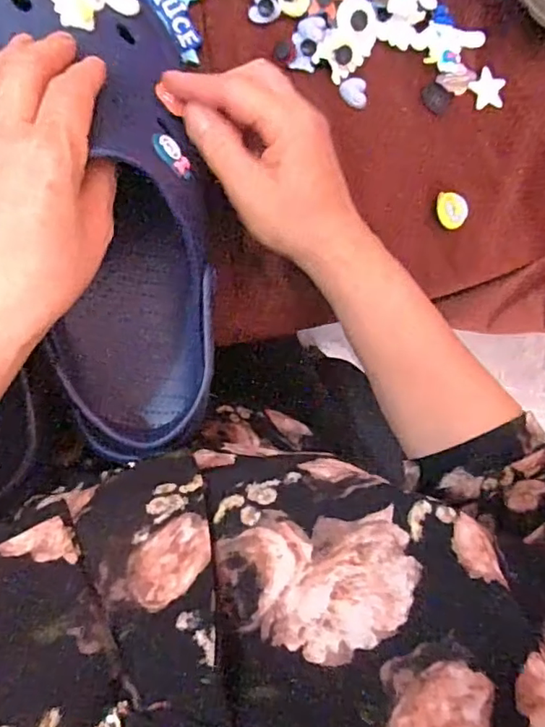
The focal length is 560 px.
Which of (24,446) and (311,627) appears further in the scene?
(24,446)

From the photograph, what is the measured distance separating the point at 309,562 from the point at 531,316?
1.081 ft

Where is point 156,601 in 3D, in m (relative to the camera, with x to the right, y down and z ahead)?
(-0.039, 0.080, 0.186)

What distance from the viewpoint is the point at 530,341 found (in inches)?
43.79

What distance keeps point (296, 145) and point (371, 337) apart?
4.37 inches

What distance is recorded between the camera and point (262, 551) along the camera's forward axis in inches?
7.82

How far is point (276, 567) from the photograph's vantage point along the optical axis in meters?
0.195

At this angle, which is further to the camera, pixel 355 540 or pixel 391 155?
pixel 391 155

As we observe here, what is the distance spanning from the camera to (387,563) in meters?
0.188

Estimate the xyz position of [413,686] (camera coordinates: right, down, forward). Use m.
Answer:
(0.041, 0.095, 0.163)

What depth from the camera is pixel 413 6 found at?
0.370 meters

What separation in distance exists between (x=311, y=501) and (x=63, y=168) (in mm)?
170

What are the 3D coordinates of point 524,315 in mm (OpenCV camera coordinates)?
(199, -38, 440)

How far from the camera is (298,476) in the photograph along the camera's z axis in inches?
8.83

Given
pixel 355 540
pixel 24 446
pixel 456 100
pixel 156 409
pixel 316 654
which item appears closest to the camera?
pixel 316 654

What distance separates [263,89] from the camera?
0.291 meters

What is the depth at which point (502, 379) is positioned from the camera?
109.9 cm

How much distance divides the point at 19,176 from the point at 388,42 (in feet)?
0.901

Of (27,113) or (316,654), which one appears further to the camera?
(27,113)

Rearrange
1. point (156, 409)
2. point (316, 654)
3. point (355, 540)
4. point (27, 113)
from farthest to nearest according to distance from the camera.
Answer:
point (156, 409), point (27, 113), point (355, 540), point (316, 654)

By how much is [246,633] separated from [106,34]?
0.982 feet

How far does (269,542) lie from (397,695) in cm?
6.3

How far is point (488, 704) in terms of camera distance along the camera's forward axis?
6.03 inches
